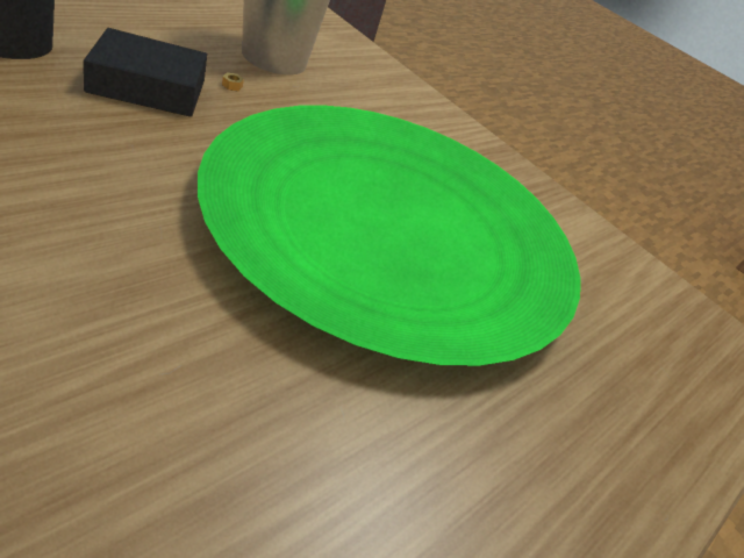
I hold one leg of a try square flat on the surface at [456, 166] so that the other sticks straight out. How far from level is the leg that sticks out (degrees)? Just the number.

76

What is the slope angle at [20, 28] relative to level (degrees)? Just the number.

85

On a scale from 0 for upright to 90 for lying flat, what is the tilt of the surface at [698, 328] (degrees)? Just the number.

90

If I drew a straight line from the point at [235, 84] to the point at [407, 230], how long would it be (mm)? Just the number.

172

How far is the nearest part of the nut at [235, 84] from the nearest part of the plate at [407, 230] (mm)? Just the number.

52

